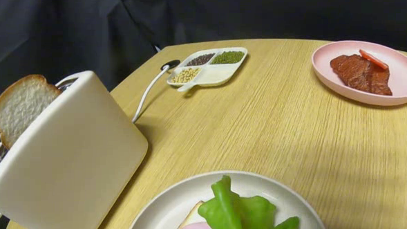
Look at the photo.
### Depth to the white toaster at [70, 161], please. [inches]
8.5 inches, roughly.

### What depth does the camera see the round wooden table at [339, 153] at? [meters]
Roughly 0.224 meters from the viewpoint.

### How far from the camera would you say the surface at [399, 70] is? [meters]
The camera is 0.282 meters from the surface at [399, 70].

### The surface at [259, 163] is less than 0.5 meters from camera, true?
Yes.

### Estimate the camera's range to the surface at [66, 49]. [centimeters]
Depth: 78.3 centimeters.

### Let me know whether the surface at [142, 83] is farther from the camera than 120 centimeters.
No.

